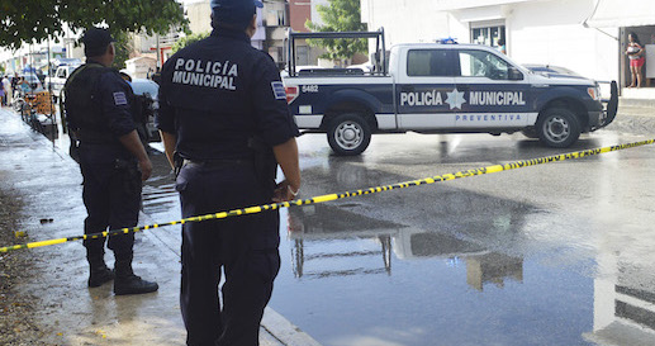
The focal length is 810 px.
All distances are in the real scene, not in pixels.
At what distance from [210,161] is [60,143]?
1500 cm

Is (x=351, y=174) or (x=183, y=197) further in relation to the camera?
(x=351, y=174)

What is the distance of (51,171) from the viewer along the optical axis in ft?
42.2

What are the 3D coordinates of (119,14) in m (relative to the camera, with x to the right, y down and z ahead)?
(-2.45, -1.87, 9.60)

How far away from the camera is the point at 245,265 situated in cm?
389

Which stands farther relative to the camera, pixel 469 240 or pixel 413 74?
pixel 413 74

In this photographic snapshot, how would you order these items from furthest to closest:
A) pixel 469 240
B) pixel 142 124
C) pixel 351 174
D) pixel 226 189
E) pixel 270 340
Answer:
pixel 351 174, pixel 469 240, pixel 142 124, pixel 270 340, pixel 226 189

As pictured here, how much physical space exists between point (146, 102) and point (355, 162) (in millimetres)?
6909

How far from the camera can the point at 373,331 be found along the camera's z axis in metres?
4.99

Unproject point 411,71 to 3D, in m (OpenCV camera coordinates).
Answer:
(1.37, -1.66, 13.22)

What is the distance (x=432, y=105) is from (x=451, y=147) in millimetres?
1632

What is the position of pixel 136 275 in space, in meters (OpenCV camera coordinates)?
(-1.38, 0.74, 5.91)

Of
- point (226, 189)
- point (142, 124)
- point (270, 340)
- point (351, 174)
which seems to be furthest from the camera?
point (351, 174)

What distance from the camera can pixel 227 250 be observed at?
3957 millimetres

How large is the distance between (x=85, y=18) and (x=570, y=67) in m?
20.2

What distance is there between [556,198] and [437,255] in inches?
117

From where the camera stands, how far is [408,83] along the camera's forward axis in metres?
13.2

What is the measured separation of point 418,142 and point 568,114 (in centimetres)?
317

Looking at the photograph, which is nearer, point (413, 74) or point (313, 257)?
point (313, 257)

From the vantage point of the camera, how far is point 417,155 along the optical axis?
44.7ft

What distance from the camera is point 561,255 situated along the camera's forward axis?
21.8 feet

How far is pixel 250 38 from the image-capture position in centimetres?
409

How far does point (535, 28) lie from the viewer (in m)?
28.3
